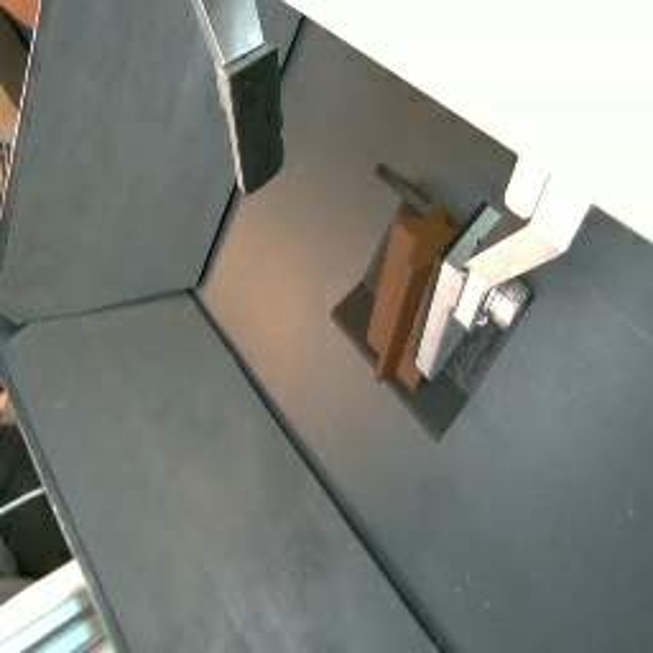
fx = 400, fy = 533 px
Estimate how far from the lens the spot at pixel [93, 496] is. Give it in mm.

Its depth is about 394 mm.

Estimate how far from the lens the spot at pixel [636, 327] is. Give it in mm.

Its depth is about 267 mm.

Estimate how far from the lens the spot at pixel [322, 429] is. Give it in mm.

Its depth is about 403 mm.

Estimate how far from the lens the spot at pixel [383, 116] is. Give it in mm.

Its depth is about 352 mm.

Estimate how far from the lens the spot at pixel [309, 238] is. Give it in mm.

Its depth is about 398 mm.

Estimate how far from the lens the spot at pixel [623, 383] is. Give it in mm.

Its depth is about 273 mm.

